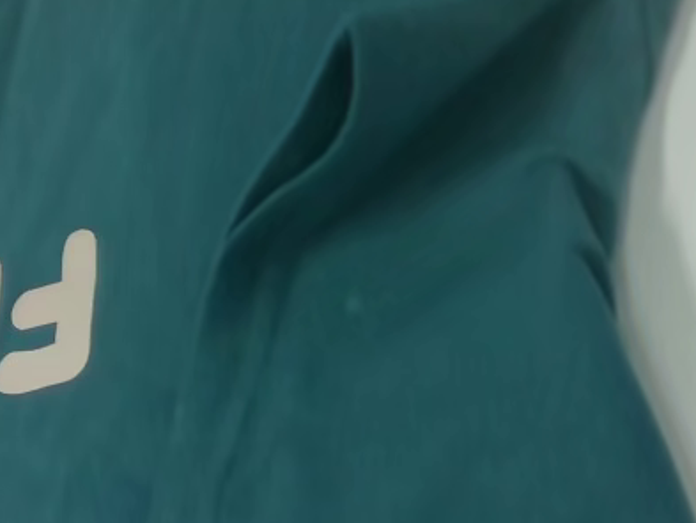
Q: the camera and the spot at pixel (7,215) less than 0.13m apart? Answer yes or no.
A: No
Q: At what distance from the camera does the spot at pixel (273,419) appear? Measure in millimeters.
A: Approximately 256mm.
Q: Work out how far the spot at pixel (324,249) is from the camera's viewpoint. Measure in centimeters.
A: Depth: 27cm.
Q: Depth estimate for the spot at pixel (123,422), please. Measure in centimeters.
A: Roughly 28cm.
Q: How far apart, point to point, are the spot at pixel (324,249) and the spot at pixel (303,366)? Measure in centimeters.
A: About 3cm, straight-line.
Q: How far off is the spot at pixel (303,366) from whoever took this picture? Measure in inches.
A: Its depth is about 10in.
